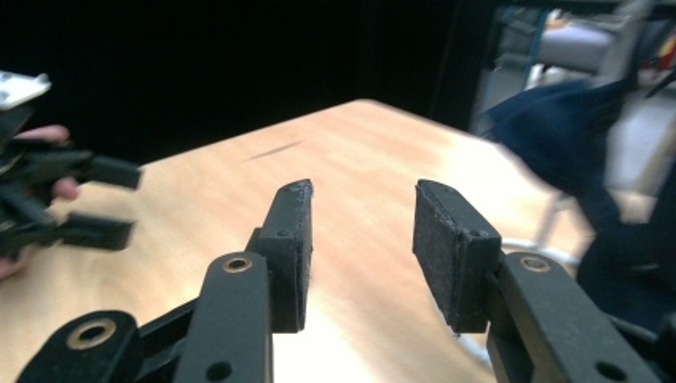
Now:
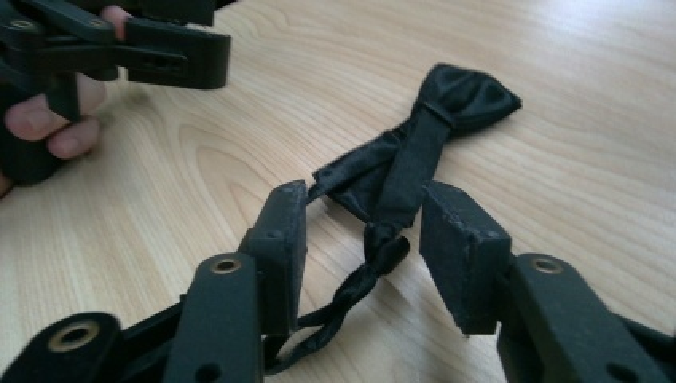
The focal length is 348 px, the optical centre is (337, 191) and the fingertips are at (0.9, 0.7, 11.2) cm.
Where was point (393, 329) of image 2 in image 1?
out of view
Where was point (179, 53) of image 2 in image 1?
[98, 232]
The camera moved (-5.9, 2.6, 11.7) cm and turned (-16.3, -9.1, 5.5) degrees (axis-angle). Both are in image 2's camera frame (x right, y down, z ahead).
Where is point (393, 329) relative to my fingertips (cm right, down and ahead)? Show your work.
Match in image 1: out of view, so can't triangulate
Depth by eye ≈ 11.1 cm
Right of the camera = (x − centre x) × depth ÷ focal length = (393 − 337) × 11.1 ÷ 348 = 1.8 cm
Down from the camera = (y − centre y) × depth ÷ focal length = (329 − 191) × 11.1 ÷ 348 = 4.4 cm
From the fingertips = (right, down, depth) − fingertips = (1.8, 4.4, 11.1) − (0.9, 0.7, 11.2) = (0.9, 3.7, -0.1) cm
Between the fingers? no
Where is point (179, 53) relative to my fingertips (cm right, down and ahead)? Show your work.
Match in image 1: (98, 232)
Lens distortion: small
Corrected for the turn = (98, 232) rotated by (16.3, 9.1, -5.5) degrees = (172, 151)
Parallax in y = 151 − 53 = 98 px
Pixels from centre = 151 − 191 = -40 px
Depth = (focal length × move down − pixels from centre × move ahead) ÷ parallax = (348 × 2.6 − (-40) × 11.7) ÷ 98 = (904.8 − (-468)) ÷ 98 = 1372.8 ÷ 98 = 14.0 cm
Right of the camera = (x − centre x) × depth ÷ focal length = (179 − 337) × 14.0 ÷ 348 = -6.4 cm
Down from the camera = (y − centre y) × depth ÷ focal length = (53 − 191) × 14.0 ÷ 348 = -5.6 cm
From the fingertips = (right, down, depth) − fingertips = (-6.4, -5.6, 14.0) − (0.9, 0.7, 11.2) = (-7.3, -6.3, 2.8) cm
Between the fingers? no
